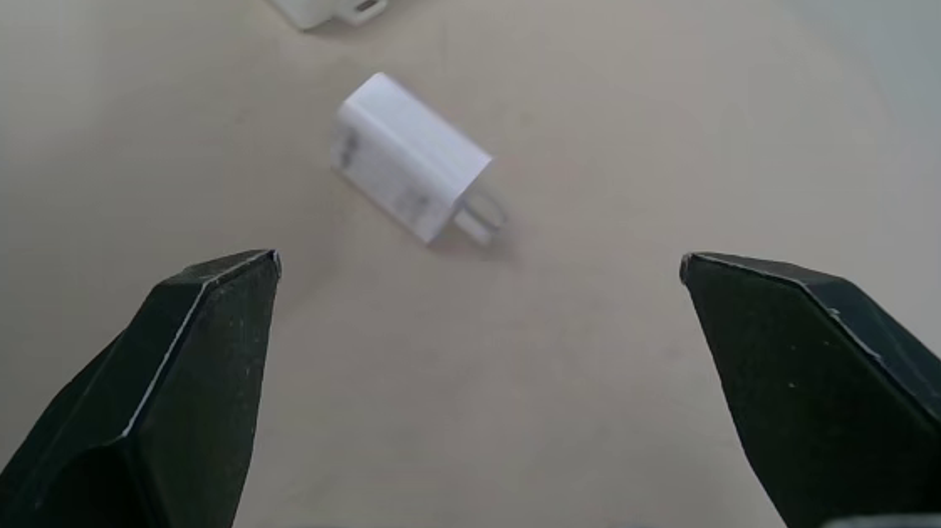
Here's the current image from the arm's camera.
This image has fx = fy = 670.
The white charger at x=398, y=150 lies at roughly 204 mm from the camera.
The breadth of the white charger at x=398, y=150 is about 36 mm.
